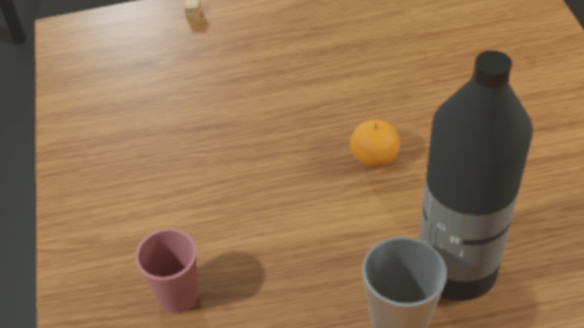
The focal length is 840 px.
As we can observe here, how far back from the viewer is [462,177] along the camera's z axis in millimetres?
775

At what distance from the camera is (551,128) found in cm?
108.5

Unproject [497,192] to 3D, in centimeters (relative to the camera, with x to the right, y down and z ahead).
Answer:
(18.7, 2.6, 78.8)

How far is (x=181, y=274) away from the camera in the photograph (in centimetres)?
86.4

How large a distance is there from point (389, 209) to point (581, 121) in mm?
279

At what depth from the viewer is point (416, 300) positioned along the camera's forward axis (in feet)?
2.985

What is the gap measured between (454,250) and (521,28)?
471 mm

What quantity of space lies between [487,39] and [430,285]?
45.9 centimetres

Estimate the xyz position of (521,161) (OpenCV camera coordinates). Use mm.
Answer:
(204, -2, 773)

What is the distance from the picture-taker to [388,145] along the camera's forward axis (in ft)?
3.345

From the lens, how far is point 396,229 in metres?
0.995

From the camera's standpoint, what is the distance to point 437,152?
0.782m

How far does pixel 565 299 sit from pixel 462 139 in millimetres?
279

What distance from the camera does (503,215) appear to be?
0.823 metres

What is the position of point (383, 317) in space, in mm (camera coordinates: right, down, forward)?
(90, 152, 842)

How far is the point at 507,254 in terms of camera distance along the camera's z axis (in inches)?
38.03
